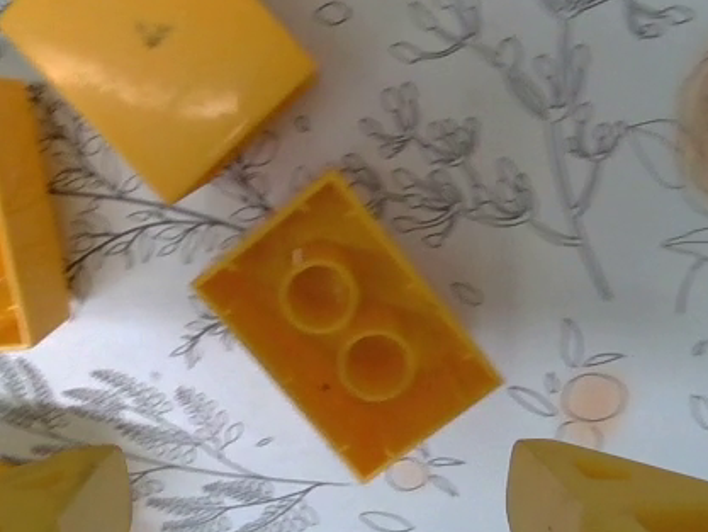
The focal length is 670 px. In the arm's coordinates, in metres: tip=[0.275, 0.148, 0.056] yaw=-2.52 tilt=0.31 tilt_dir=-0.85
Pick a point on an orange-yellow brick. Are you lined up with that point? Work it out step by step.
Orange-yellow brick: at (145, 29)
Spot straight below the gripper: (321, 403)
Gap right in the image ≈ -0.025 m
Gap up in the image ≈ 0.063 m
Image right, in the arm's axes = (cos(yaw), sin(yaw)) = (cos(-2.52), sin(-2.52)) = (-0.813, -0.582)
Image up, in the arm's axes = (-sin(yaw), cos(yaw)) = (0.582, -0.813)
Move = gap right · image right + gap up · image up = -0.025 · (-0.813, -0.582) + 0.063 · (0.582, -0.813) = (0.057, -0.037) m
New position = tip + move = (0.275, 0.148) + (0.057, -0.037) = (0.332, 0.111) m
Length of the move = √(0.057² + (-0.037)²) = 0.068 m
Lined up (within 0.02 m)? 0.068 ≥ 0.02, so no
